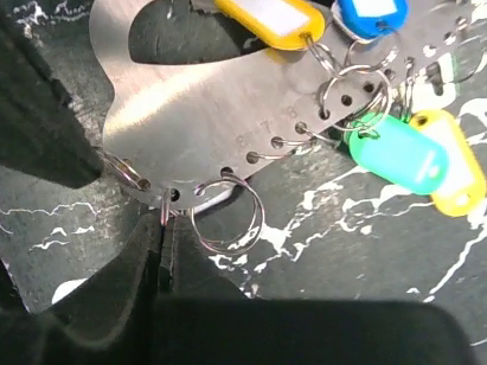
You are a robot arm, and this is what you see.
The real width of the green key near 402,157 is roughly 2.1 cm.
Relative to the camera, the yellow tag near 255,0 sits at a depth of 17.6 cm.
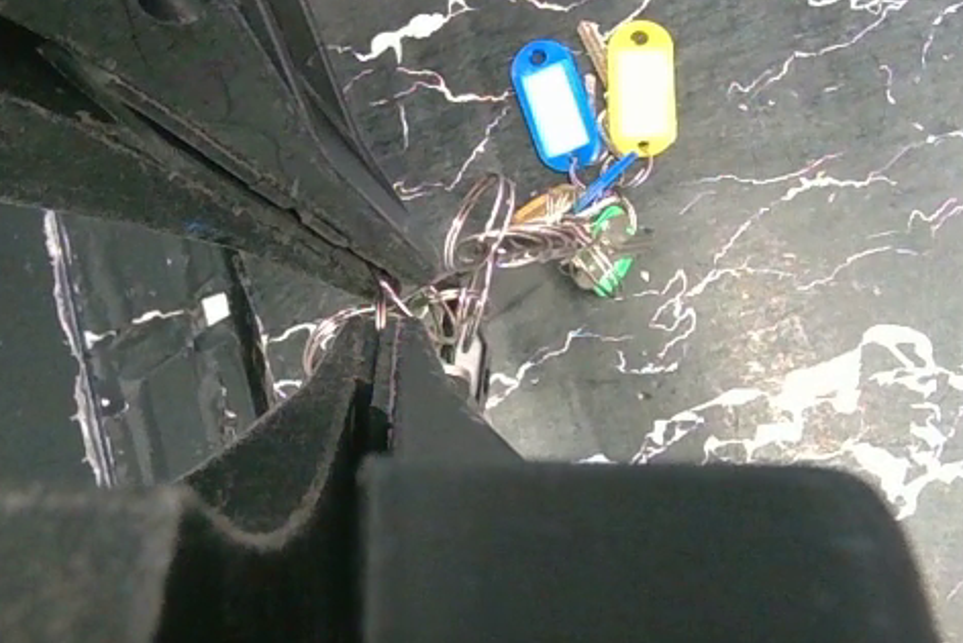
The real width of the yellow tag near 639,43 is roughly 2.2 cm.
Relative to the camera, the yellow tag near 639,43 sits at a depth of 29.6 cm.
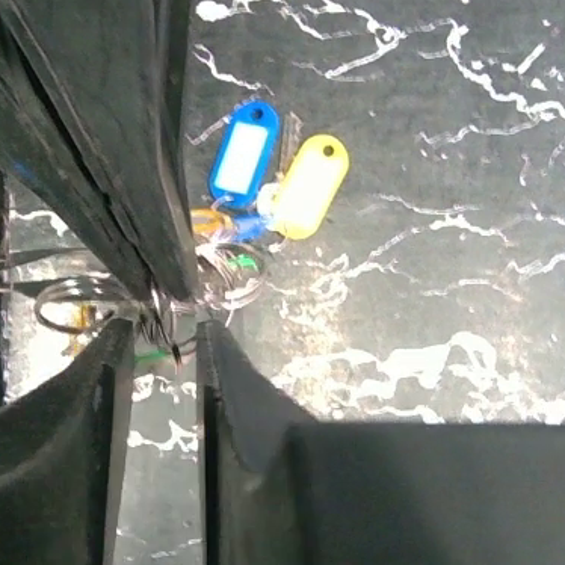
Relative to the camera, the yellow tag near 321,163 sits at a depth of 29.3 cm.
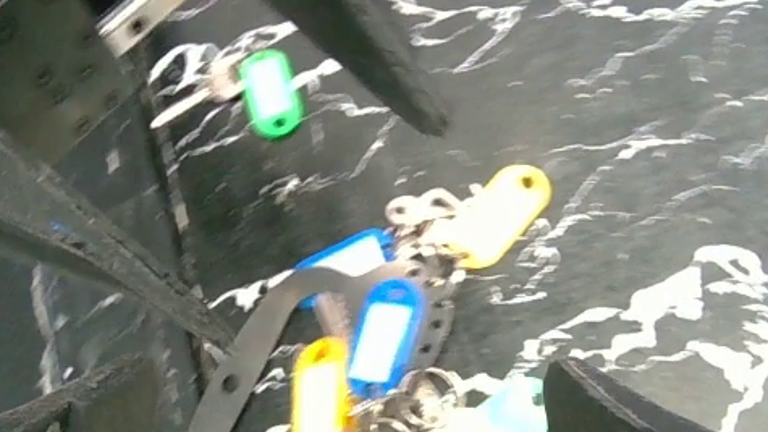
Relative to the camera, the yellow tag near 319,429 sits at a depth of 26.4 cm.
